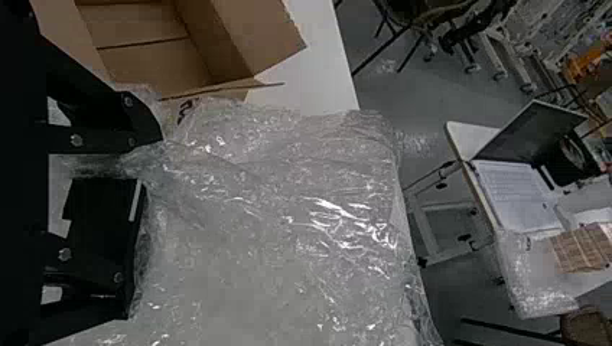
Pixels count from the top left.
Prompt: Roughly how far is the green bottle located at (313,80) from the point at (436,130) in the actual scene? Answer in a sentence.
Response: This image doesn't seem to have a green bottle in it.

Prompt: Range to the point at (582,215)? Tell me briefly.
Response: Depth: 116.5 centimetres.

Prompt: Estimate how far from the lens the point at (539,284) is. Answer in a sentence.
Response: It's about 82.9 centimetres away.

